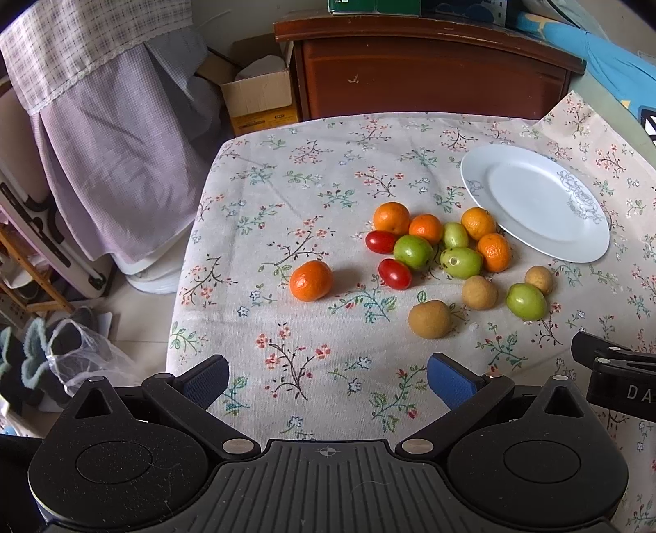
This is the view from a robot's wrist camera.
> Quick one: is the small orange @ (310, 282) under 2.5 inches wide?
Yes
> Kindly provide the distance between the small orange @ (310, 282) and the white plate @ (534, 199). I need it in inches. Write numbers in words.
Eleven inches
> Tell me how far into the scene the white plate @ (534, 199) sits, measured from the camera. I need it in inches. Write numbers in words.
Eleven inches
